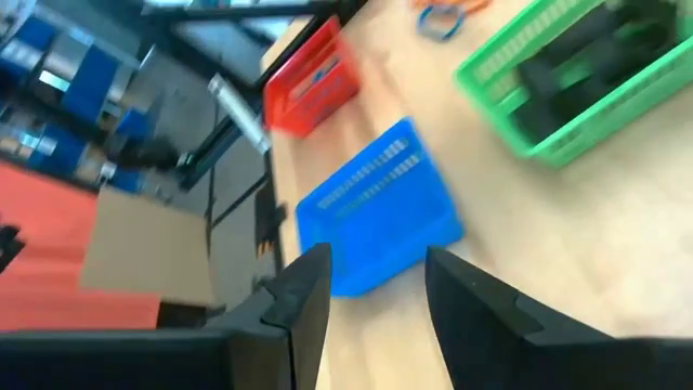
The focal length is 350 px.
(1) Is the pixel column number of the green basket at (484, 75) higher than that of the image's centre column?
Solution: Yes
(2) If I push the green basket at (484, 75) from its left side, will it move away from the centre or toward the centre of the photo?
Solution: Away from the centre
